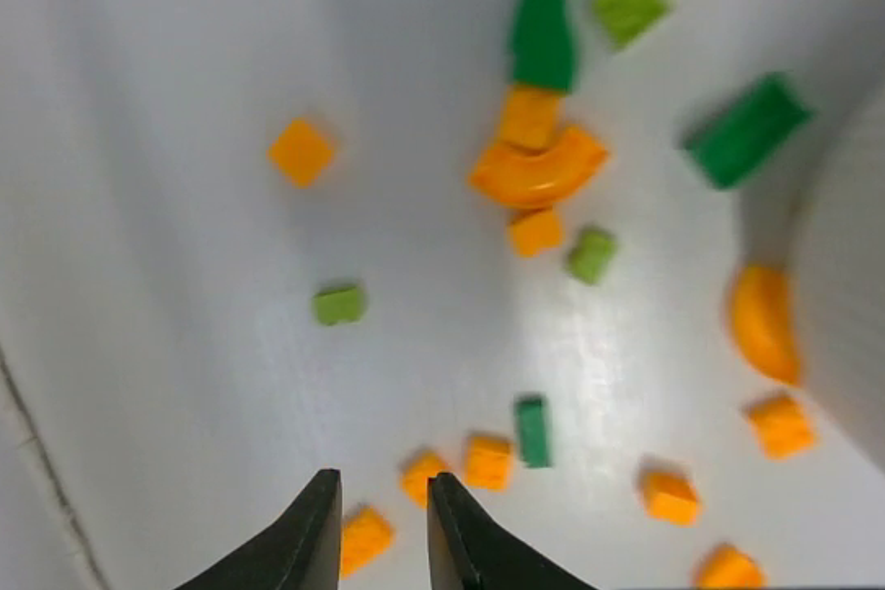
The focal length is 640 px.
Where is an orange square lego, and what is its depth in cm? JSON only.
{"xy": [302, 152], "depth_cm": 20.8}
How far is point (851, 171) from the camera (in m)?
0.153
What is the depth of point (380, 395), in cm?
24.1
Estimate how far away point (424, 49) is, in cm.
19.8
